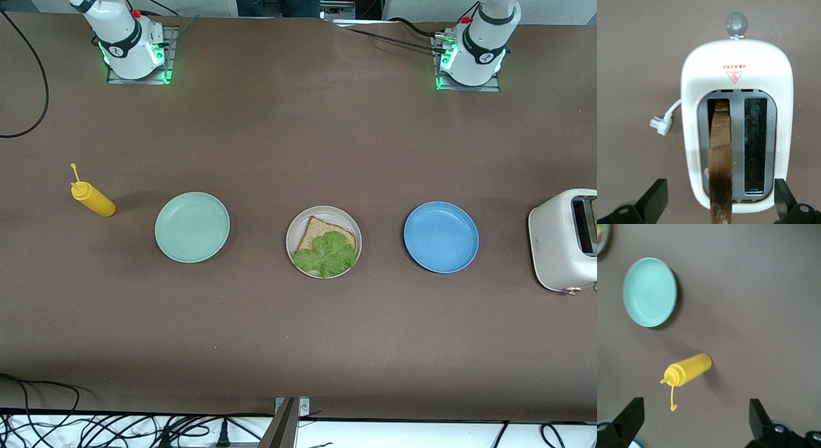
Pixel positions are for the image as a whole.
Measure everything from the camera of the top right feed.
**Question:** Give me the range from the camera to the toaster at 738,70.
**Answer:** About 0.186 meters

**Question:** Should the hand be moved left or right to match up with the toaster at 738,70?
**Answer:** Right

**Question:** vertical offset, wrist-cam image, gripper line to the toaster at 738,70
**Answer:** Up by 0.104 meters

